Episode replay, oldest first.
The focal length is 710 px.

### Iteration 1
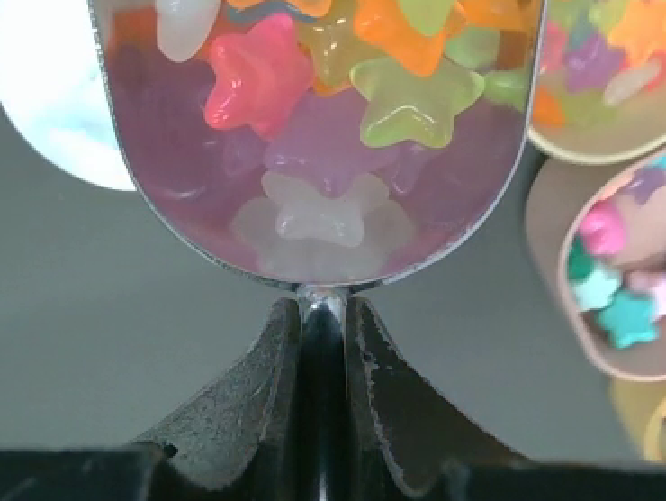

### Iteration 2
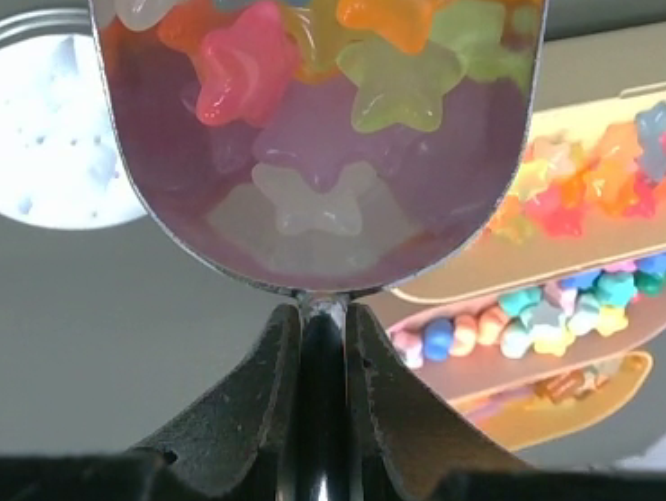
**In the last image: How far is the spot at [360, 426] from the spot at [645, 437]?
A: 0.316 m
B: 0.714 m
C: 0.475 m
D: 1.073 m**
B

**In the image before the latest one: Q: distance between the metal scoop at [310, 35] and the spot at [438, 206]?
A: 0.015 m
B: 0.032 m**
B

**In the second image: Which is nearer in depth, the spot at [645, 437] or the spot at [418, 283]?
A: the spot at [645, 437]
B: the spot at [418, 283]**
B

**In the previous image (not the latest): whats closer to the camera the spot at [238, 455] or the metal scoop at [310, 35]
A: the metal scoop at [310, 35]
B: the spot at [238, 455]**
B

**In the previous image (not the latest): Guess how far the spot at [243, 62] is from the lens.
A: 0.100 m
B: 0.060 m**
A

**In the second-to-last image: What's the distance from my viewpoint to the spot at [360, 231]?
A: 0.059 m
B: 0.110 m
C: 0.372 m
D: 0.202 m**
B

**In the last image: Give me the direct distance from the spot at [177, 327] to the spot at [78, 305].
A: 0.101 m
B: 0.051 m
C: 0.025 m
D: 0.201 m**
B

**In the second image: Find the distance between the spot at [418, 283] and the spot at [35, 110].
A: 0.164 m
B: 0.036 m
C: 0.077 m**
A

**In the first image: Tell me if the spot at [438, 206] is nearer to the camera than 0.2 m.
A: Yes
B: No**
A

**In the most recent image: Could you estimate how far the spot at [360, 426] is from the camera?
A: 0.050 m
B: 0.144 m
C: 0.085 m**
C

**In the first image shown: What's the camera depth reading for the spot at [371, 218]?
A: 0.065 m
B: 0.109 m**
B

